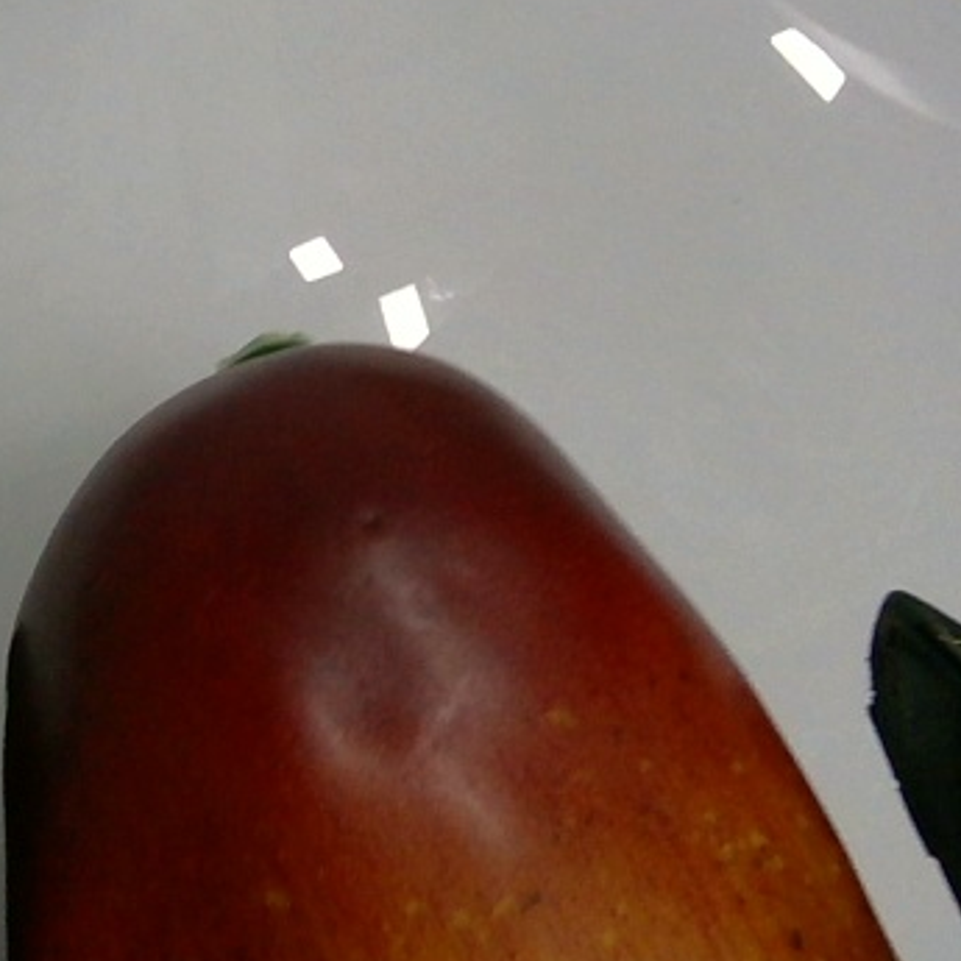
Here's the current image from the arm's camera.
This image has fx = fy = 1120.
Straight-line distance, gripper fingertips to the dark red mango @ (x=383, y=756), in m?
0.029 m
